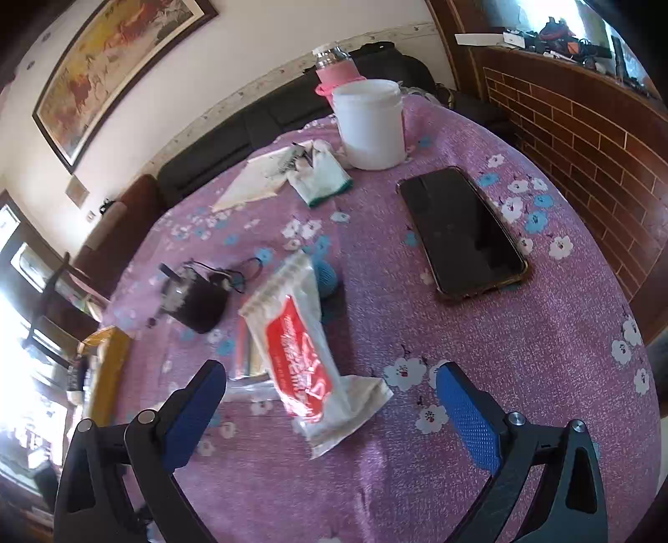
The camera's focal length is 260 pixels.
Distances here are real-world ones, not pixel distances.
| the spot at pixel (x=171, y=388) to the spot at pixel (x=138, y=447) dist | 239 mm. |
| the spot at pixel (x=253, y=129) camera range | 1214 mm. |
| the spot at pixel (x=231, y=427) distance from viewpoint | 181 mm. |
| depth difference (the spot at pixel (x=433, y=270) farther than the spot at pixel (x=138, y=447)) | 135 mm. |
